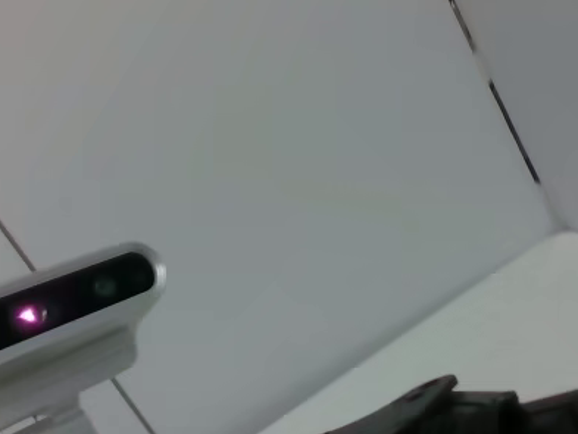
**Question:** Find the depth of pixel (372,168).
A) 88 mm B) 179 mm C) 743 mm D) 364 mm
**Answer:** C

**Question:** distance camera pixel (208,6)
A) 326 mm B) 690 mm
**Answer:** B

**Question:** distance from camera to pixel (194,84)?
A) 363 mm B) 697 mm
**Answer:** B

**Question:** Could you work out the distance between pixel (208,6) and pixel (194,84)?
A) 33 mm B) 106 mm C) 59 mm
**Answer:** C

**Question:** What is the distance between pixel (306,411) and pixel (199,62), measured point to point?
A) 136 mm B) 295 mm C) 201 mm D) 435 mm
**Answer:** B

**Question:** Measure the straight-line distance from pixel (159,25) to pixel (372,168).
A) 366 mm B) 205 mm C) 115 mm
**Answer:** B

